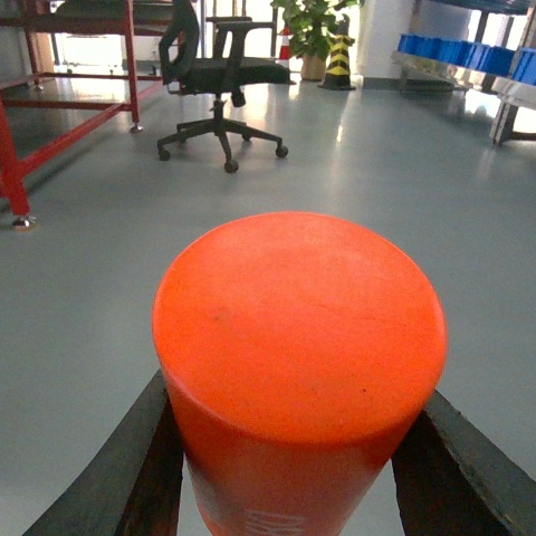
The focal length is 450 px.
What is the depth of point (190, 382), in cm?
6.4
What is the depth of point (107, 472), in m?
0.065
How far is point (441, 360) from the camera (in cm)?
6.6
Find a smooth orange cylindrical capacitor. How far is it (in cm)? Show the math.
Position in the image: (300, 336)
Edges: (171, 407), (446, 335)
Span in the image = √((446 − 171)² + (407 − 335)²) = 284 px
True span ≈ 4.3 cm
Depth = focal length × true span / span in the image = 450 × 4.3 / 284 = 6.8 cm
